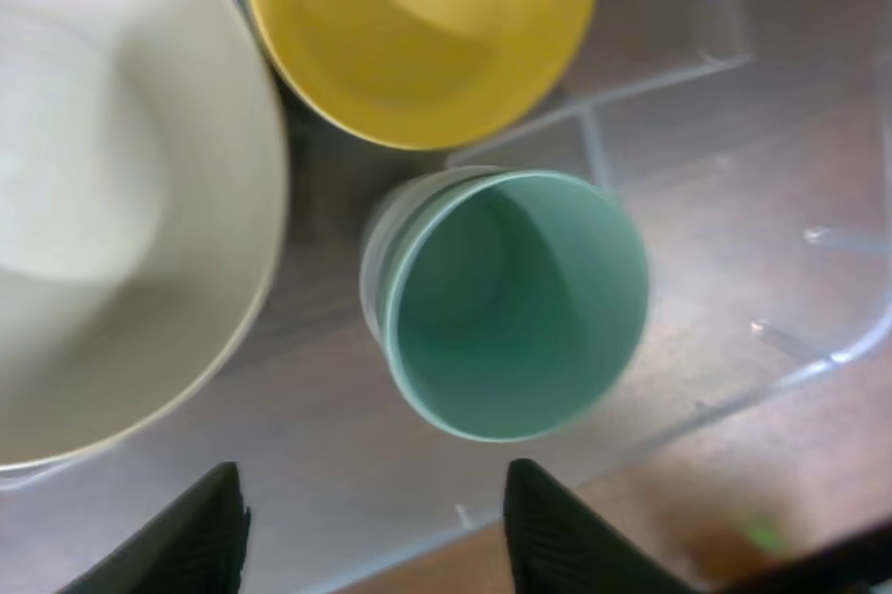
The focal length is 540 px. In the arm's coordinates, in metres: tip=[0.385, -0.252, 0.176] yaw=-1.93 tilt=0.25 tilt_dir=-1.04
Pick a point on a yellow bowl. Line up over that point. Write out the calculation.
Yellow bowl: at (421, 71)
Where the gripper would land: (321, 272)
Error right in the image: about 0.041 m
Error up in the image: about 0.091 m
Image right, in the arm's axes = (cos(yaw), sin(yaw)) = (cos(-1.93), sin(-1.93)) = (-0.352, -0.936)
Image up, in the arm's axes = (-sin(yaw), cos(yaw)) = (0.936, -0.352)
Move = error right * image right + error up * image up = 0.041 * (-0.352, -0.936) + 0.091 * (0.936, -0.352) = (0.071, -0.070) m
Goal = tip + move = (0.385, -0.252) + (0.071, -0.070) = (0.456, -0.322) m
Distance to move = sqrt(0.071^2 + (-0.070)^2) = 0.100 m
Lined up to begin with (within 0.02 m)? 0.100 >= 0.02, so no
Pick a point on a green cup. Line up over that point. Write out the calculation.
Green cup: at (505, 305)
Where the gripper would land: (321, 272)
Error right in the image: about 0.073 m
Error up in the image: about -0.003 m
Image right, in the arm's axes = (cos(yaw), sin(yaw)) = (cos(-1.93), sin(-1.93)) = (-0.352, -0.936)
Image up, in the arm's axes = (-sin(yaw), cos(yaw)) = (0.936, -0.352)
Move = error right * image right + error up * image up = 0.073 * (-0.352, -0.936) + (-0.003) * (0.936, -0.352) = (-0.029, -0.067) m
Goal = tip + move = (0.385, -0.252) + (-0.029, -0.067) = (0.356, -0.319) m
Distance to move = sqrt((-0.029)^2 + (-0.067)^2) = 0.073 m
Lined up to begin with (within 0.02 m)? 0.073 >= 0.02, so no
